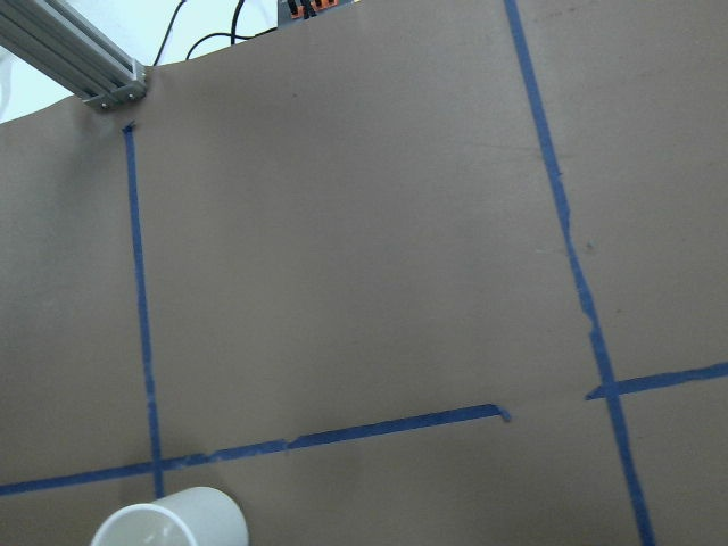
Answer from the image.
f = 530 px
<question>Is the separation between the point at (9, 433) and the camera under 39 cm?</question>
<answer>No</answer>
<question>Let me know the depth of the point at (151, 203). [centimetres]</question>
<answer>50.7 cm</answer>
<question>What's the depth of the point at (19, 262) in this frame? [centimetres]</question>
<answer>52.3 cm</answer>
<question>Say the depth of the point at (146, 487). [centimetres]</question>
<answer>45.6 cm</answer>
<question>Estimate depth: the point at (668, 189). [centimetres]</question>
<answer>41.9 cm</answer>
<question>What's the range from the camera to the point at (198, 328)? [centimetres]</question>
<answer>47.4 cm</answer>
